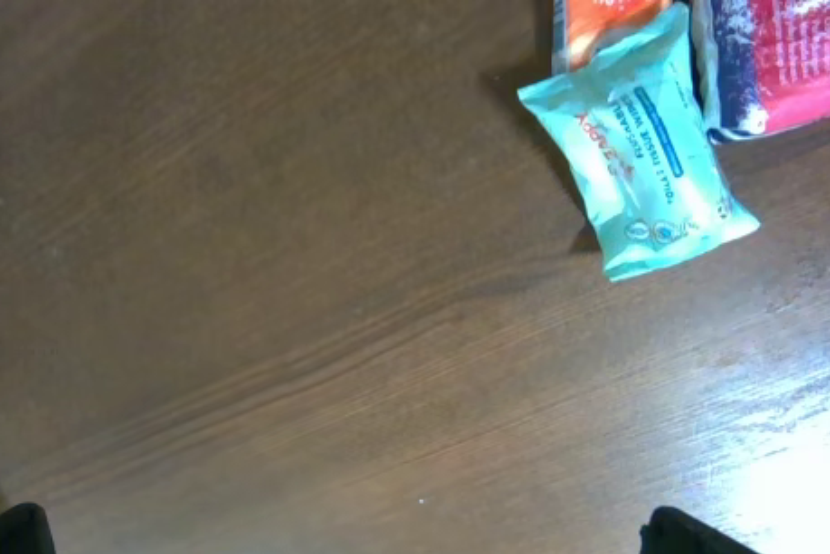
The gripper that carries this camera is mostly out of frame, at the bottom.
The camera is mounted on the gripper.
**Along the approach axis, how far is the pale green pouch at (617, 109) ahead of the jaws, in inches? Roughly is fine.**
9 in ahead.

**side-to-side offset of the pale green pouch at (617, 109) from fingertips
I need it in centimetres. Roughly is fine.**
For the pale green pouch at (617, 109): 13 cm to the right.

